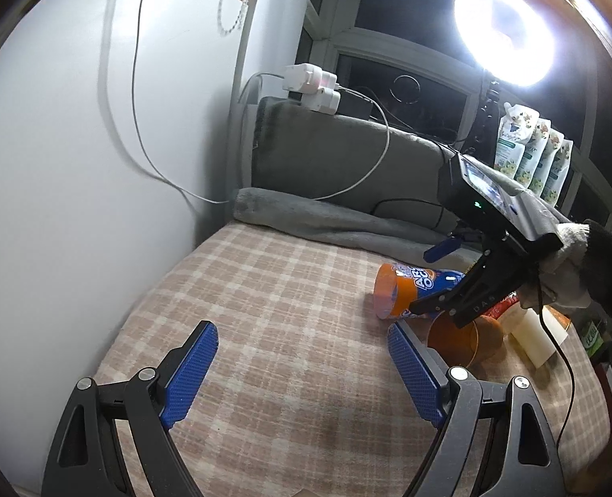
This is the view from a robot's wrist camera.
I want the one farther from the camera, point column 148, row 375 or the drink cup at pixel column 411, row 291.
The drink cup at pixel column 411, row 291
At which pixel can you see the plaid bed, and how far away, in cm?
column 268, row 311, 24.9 centimetres
